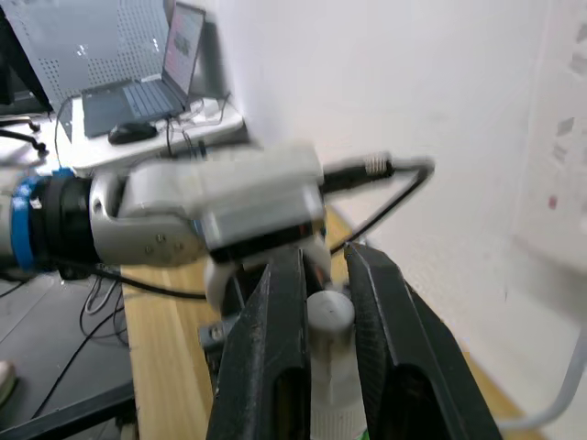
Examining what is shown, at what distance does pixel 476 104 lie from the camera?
26.5 centimetres

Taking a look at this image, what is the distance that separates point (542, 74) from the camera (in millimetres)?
181

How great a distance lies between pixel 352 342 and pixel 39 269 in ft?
0.684

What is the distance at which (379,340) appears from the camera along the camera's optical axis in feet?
0.220

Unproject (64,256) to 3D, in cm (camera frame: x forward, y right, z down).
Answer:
(21.2, -13.6, 2.1)

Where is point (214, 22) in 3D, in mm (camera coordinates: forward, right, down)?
(839, -186, -468)

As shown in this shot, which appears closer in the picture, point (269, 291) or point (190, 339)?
point (269, 291)

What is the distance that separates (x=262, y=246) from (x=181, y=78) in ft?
3.099

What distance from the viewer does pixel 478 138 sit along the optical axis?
0.274 metres

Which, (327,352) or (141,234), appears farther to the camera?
(141,234)

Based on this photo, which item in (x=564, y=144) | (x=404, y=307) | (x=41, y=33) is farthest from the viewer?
(x=41, y=33)

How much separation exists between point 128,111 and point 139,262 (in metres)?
0.902

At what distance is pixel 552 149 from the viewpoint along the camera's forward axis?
0.629 feet

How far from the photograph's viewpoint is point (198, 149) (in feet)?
2.844

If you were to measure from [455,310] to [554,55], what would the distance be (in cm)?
27.1

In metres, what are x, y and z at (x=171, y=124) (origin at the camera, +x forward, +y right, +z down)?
(0.887, -0.303, -0.238)

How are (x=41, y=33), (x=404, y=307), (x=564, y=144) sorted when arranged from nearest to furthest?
(x=404, y=307), (x=564, y=144), (x=41, y=33)

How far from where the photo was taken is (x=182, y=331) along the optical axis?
1.333 feet

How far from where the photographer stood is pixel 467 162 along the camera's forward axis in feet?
0.960

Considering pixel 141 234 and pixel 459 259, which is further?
pixel 459 259

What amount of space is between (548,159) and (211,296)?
19.5cm

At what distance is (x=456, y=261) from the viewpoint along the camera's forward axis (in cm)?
35.0

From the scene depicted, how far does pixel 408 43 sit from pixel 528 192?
0.562 feet
